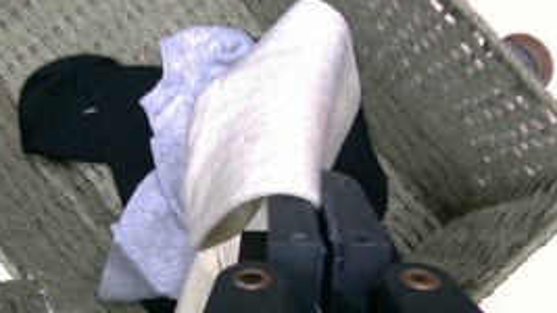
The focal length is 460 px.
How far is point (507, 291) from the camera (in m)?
0.323
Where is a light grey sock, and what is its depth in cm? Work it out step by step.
Pixel: (151, 257)
Edge pixels: (134, 298), (209, 27)
Size in the image = √((209 − 134)² + (298 − 27)²) = 281 px
Real size ≈ 18.4 cm
Depth = focal length × real size ÷ size in the image = 460 × 18.4 ÷ 281 = 30.1 cm
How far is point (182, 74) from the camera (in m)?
0.294
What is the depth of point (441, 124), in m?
0.301
